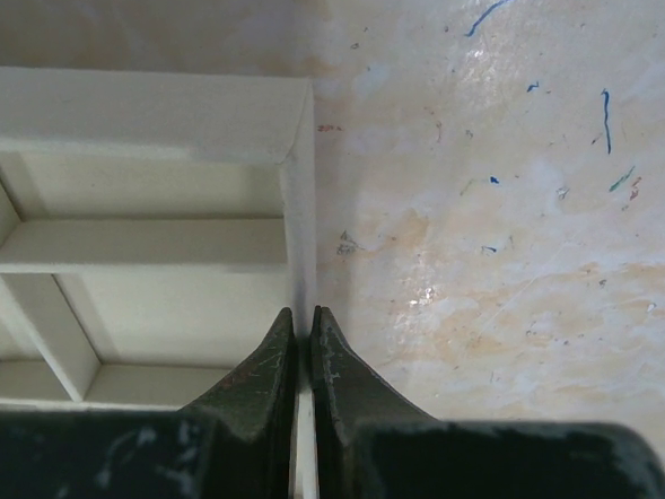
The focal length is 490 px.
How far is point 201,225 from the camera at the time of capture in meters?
0.135

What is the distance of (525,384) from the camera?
26.7 cm

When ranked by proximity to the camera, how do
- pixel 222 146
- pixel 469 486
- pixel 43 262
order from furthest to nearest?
pixel 43 262
pixel 222 146
pixel 469 486

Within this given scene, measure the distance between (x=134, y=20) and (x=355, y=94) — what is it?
0.229 ft

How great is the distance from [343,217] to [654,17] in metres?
0.114

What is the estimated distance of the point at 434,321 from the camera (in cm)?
23.3

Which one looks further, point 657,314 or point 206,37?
point 657,314

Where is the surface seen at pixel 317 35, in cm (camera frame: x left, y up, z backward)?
(0.4, 6.3, -14.4)

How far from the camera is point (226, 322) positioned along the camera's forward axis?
0.163 metres

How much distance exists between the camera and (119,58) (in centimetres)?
15.0

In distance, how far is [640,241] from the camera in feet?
0.633

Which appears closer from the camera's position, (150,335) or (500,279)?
(150,335)

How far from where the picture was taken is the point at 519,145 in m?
0.166

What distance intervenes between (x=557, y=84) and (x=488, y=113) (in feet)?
0.071

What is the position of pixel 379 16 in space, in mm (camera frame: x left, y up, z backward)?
(-14, 67, -140)

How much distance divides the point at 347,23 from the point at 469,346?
0.166 meters

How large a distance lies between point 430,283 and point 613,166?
0.083m

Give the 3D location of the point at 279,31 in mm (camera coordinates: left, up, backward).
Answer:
(16, 64, -143)

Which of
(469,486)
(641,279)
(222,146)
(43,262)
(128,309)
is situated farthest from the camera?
(641,279)

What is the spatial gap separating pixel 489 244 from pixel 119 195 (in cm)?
13.9

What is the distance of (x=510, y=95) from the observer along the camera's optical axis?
15.4cm

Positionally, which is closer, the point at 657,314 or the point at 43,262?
the point at 43,262

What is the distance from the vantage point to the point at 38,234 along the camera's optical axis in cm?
13.4
